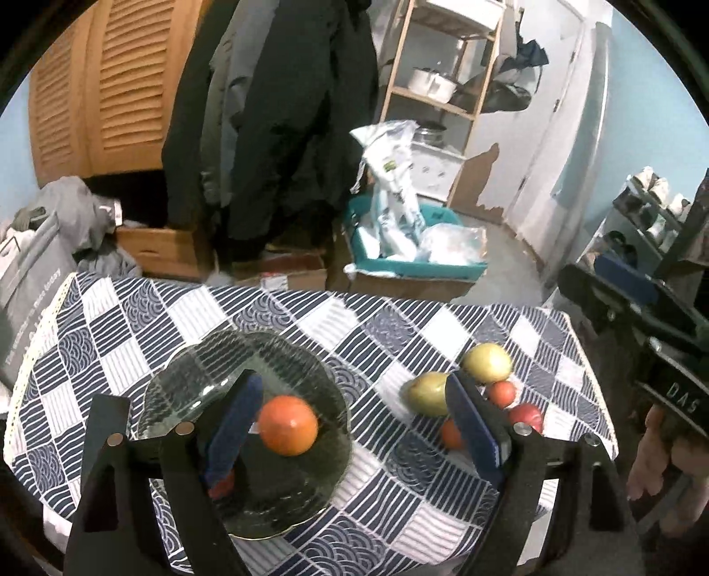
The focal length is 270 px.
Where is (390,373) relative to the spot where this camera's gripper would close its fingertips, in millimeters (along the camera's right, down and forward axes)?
(53, 69, 239)

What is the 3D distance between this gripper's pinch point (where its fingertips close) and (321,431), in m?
0.20

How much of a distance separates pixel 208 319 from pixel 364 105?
56.9 centimetres

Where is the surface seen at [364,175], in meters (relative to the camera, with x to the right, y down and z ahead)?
(0.033, -0.345, 0.706)

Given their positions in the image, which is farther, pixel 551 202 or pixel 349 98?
pixel 551 202

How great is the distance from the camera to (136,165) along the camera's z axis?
0.50m

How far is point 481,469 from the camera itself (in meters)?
0.07

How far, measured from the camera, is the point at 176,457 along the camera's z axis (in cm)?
5.6

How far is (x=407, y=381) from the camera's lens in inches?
14.59

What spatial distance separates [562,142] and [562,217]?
531 millimetres

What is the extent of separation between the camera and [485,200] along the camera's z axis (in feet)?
5.58

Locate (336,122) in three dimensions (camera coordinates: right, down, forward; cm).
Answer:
(-3.6, -38.2, 50.2)

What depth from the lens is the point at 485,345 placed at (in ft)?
1.27

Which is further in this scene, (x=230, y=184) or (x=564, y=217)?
(x=564, y=217)

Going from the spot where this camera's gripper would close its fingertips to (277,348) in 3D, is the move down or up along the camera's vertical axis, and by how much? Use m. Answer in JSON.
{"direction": "down", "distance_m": 0.026}

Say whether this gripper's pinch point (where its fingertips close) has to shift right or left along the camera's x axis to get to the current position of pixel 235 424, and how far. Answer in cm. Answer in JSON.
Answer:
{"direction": "left", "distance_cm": 4.1}

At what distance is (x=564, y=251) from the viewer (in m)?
1.25

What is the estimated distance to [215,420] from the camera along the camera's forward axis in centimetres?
7.4

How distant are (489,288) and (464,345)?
0.95 m

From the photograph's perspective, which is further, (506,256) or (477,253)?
(506,256)

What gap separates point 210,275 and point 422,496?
91.4 cm

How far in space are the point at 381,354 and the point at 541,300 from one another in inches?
54.47

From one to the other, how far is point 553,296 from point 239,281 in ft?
4.86

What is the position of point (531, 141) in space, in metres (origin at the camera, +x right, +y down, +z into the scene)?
(1.221, -1.076, 1.319)

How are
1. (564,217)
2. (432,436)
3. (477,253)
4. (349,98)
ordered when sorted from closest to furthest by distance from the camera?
(432,436) < (349,98) < (477,253) < (564,217)

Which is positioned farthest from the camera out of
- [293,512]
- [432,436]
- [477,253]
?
[477,253]

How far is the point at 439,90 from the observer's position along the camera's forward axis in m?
0.60
